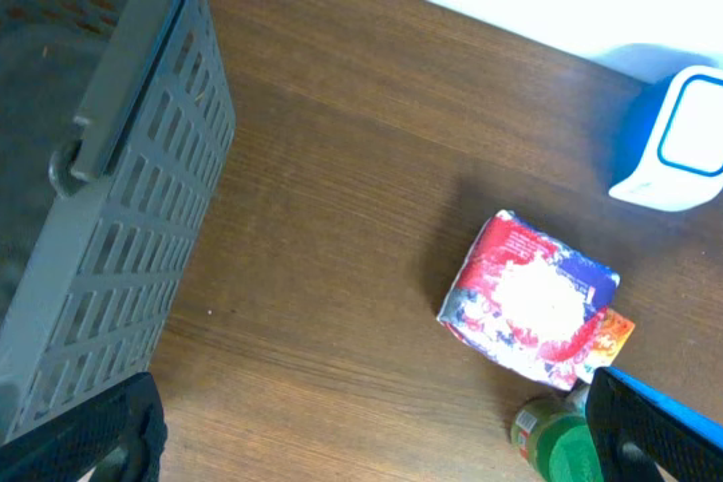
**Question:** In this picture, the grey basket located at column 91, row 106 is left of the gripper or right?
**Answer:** Left, judging by the image.

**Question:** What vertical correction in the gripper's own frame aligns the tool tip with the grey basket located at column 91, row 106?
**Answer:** Shift 46 mm up.

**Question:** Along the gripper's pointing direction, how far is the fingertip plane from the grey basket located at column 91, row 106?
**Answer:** 103 mm or so.

